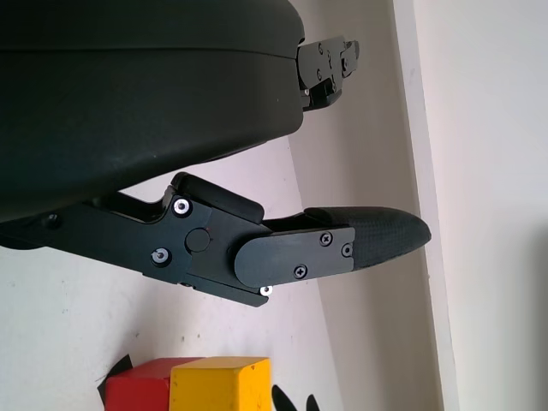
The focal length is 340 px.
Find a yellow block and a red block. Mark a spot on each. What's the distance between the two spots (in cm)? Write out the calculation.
Yellow block: at (216, 383), depth ~ 17.0 cm
Red block: at (139, 389), depth ~ 18.1 cm
Difference across the image ~ 4.5 cm
Depth difference = 18.1 - 17.0 = 1.1 cm
Total distance = sqrt(difference across the image**2 + depth difference**2) = sqrt(4.5**2 + 1.1**2) = 4.6 cm
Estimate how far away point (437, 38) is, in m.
0.41
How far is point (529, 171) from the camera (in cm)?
44.2
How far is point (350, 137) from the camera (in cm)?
46.8
